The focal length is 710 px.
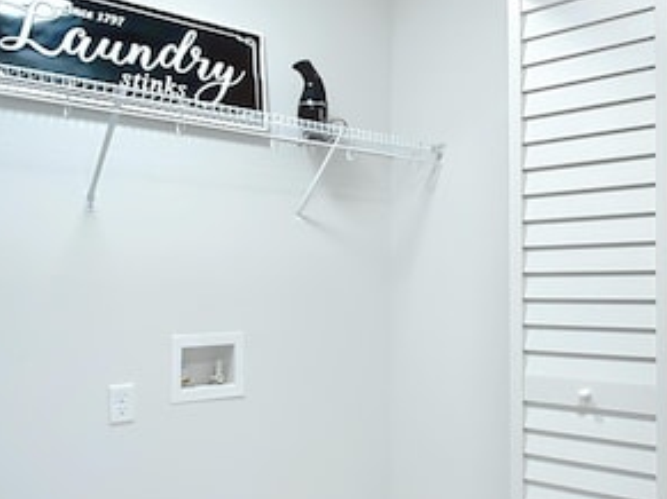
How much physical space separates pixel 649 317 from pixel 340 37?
1841 mm

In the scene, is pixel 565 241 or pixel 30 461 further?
pixel 30 461

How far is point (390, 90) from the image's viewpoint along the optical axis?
310cm

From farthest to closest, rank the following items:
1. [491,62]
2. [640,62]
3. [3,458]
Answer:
[491,62] > [3,458] > [640,62]

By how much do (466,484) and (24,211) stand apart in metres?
1.78

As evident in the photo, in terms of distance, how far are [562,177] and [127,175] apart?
141 cm

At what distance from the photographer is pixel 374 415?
9.84ft

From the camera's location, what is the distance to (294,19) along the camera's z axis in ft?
9.29

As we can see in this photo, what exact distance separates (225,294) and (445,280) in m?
0.84

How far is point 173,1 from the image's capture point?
2.55 metres

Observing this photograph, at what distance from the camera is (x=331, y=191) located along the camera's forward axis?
288 centimetres

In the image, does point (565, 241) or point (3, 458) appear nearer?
point (565, 241)

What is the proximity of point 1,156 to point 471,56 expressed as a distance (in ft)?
5.32

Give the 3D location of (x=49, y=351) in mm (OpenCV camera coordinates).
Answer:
(-831, 312, 2304)

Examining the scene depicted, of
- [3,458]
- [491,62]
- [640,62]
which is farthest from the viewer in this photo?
[491,62]

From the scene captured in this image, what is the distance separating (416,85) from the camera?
2.99 m

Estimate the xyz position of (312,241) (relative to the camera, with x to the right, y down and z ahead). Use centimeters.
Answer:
(-6, -3, 285)

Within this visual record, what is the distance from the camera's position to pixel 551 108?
1848mm

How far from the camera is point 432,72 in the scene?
2.91 meters

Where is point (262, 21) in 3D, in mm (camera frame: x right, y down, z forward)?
(-242, -844, 2754)

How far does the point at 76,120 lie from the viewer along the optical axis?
2380 millimetres

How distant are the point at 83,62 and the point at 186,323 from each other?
89 cm

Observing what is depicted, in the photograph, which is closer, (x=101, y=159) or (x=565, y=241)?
(x=565, y=241)
